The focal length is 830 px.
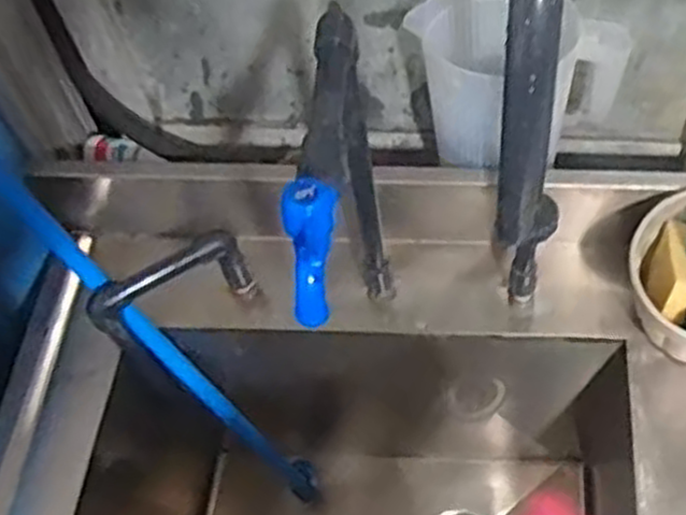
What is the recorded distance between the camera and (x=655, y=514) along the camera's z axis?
2.295 feet

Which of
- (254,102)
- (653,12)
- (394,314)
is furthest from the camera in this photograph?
(254,102)

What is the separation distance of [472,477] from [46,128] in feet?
2.257

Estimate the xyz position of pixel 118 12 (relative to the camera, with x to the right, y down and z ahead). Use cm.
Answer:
(-21.5, -24.1, 88.9)

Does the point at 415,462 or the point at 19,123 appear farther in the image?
the point at 415,462

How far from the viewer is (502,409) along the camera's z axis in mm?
1119

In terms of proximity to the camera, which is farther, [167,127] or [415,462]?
[415,462]

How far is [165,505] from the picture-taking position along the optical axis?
43.30 inches

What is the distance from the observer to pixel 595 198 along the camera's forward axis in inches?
34.11

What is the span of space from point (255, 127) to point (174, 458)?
0.433 metres

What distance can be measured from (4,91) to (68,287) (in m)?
0.215

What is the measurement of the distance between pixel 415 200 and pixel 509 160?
53.1 cm

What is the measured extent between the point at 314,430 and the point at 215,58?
0.498m

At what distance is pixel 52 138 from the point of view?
0.982m

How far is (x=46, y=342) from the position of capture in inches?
34.72

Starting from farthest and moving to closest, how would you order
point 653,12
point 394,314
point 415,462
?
point 415,462 > point 394,314 > point 653,12

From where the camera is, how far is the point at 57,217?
948mm

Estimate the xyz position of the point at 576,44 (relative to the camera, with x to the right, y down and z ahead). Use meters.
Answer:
(0.204, -0.184, 0.709)

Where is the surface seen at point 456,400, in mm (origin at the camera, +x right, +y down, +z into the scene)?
(158, 198, 1127)

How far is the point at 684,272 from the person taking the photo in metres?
0.745

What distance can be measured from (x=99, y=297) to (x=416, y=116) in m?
0.378

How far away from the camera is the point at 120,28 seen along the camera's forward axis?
90.3 centimetres

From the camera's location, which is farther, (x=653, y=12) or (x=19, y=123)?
(x=19, y=123)
